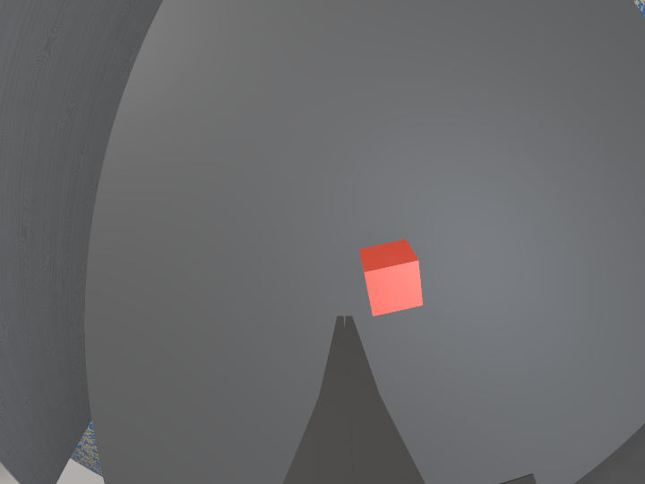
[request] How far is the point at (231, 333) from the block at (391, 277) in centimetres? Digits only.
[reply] 13.8
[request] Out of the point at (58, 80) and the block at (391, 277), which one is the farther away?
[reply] point at (58, 80)
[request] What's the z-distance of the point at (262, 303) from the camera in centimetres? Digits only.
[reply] 22.5
